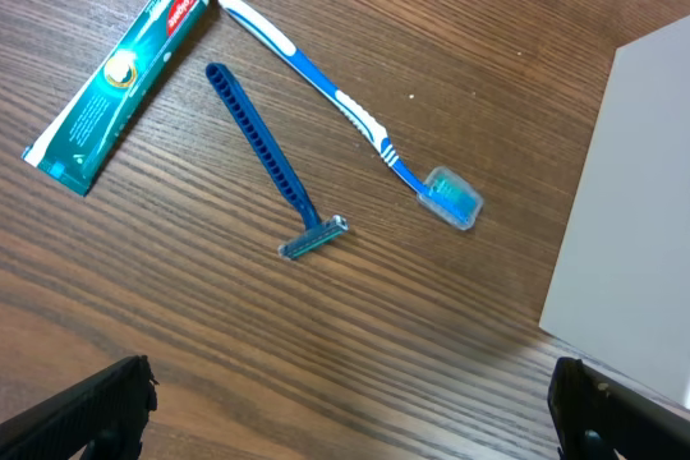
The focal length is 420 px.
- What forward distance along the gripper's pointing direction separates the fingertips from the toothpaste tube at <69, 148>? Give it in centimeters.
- About 14.1 cm.
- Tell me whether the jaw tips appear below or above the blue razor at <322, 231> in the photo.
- Below.
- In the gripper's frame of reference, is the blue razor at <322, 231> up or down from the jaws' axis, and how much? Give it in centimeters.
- Down: 3.0 cm.
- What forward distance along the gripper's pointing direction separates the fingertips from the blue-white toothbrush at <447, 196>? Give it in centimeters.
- About 15.4 cm.
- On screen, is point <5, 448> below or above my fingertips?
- Below.
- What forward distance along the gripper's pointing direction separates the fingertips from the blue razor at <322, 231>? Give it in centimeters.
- About 13.6 cm.
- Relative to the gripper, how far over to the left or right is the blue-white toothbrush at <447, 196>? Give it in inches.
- Right: 2.2 in.
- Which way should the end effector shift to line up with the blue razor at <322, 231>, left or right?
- Left.
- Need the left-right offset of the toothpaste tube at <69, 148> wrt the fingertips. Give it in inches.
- Left: 5.8 in.
